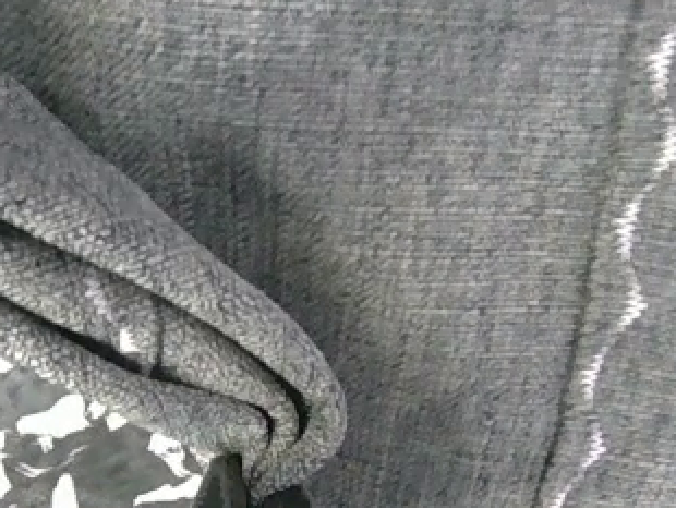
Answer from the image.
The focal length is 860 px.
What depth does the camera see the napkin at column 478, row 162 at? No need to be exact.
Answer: Around 13 centimetres.
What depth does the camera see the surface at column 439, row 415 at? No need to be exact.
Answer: Around 14 centimetres.
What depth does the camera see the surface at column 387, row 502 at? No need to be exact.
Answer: Around 15 centimetres.
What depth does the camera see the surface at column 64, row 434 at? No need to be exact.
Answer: Around 16 centimetres.
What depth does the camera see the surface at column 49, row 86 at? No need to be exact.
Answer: Around 13 centimetres.
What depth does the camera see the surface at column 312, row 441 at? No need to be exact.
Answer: Around 13 centimetres.
